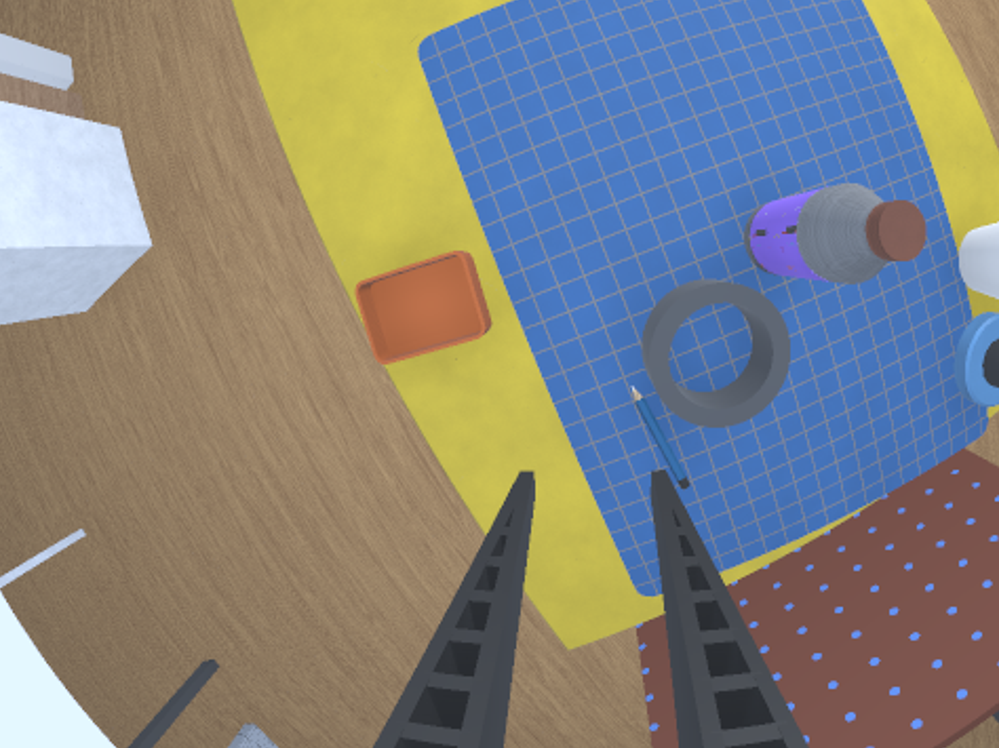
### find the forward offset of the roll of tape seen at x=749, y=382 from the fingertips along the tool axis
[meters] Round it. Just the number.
0.22

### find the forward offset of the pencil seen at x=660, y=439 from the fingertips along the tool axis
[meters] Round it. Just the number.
0.23

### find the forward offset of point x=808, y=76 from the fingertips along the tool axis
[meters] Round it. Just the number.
0.30

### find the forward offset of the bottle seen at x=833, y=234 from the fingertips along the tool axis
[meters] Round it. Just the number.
0.13

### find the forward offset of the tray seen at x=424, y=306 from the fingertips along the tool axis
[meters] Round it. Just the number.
0.25

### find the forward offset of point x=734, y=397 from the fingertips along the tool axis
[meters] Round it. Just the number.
0.22

